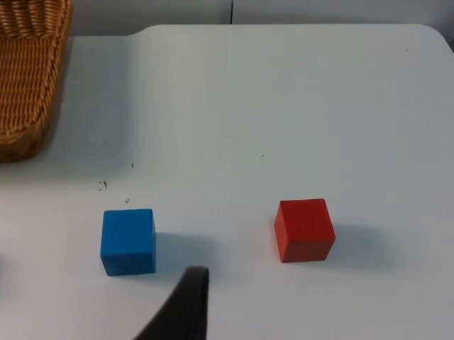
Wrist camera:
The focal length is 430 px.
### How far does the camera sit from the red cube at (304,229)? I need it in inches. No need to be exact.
Its depth is about 17 in.

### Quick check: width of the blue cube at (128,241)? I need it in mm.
Around 52 mm across.

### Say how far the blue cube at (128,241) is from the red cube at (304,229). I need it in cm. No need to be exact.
About 17 cm, straight-line.

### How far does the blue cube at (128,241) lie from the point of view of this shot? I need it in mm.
About 417 mm.

